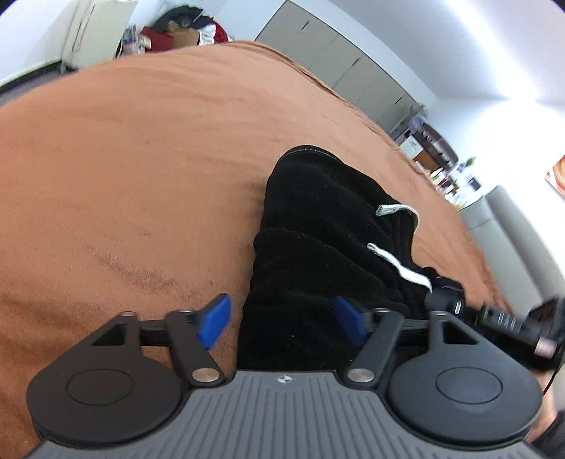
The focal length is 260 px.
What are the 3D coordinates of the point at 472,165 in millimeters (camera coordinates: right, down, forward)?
(1985, -800, 2238)

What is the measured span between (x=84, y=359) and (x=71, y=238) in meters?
0.13

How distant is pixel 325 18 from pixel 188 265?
3.90 m

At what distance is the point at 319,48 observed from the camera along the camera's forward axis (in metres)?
2.91

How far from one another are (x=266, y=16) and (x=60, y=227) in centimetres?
385.6

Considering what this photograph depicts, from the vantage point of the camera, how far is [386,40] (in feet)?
8.81

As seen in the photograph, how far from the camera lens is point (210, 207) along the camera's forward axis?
0.25m

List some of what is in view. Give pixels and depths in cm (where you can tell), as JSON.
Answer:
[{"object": "black pants", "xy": [318, 226]}, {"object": "orange bedspread", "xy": [141, 183], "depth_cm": 21.4}, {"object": "ceiling light strip", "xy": [494, 46]}]

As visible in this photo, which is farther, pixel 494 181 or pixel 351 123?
pixel 494 181

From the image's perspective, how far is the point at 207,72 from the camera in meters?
0.46

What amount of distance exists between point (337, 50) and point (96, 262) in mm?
3888

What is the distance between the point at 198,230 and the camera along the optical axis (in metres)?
0.23

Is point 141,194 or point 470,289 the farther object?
point 470,289

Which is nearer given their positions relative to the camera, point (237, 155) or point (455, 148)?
point (237, 155)

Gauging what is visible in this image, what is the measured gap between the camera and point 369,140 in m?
1.03

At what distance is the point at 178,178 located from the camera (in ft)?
0.81

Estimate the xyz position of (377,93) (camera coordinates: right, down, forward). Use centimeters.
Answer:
(133.4, -213.6, 328.3)

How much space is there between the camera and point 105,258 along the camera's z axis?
15.7 centimetres
